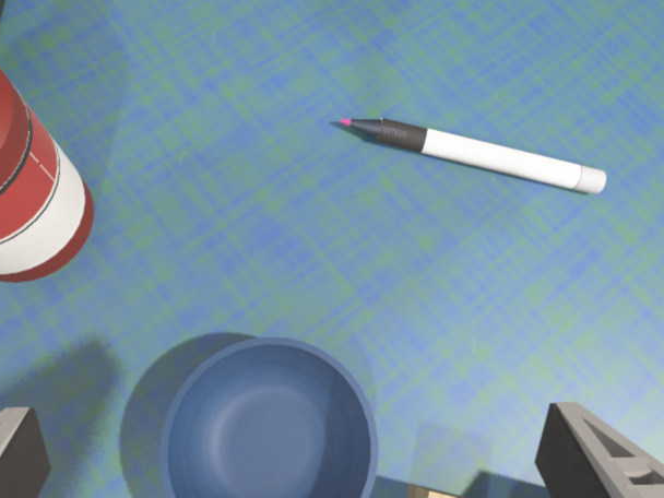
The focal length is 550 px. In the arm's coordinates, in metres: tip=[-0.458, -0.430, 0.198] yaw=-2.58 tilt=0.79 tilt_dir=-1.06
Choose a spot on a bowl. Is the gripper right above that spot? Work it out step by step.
Bowl: at (269, 427)
Going straight down, the gripper lands at: (281, 432)
Error right in the picture ≈ -0.006 m
Error up in the picture ≈ 0.002 m
Picture right, in the arm's axes = (cos(yaw), sin(yaw)) = (cos(-2.58), sin(-2.58)) = (-0.846, -0.533)
Picture up, in the arm's axes = (-sin(yaw), cos(yaw)) = (0.533, -0.846)
Move = error right × picture right + error up × picture up = -0.006 × (-0.846, -0.533) + 0.002 × (0.533, -0.846) = (0.006, 0.002) m
New position = tip + move = (-0.458, -0.430) + (0.006, 0.002) = (-0.452, -0.428) m
Length of the move = √(0.006² + 0.002²) = 0.006 m
Lined up (within 0.02 m)? 0.006 < 0.02, so yes
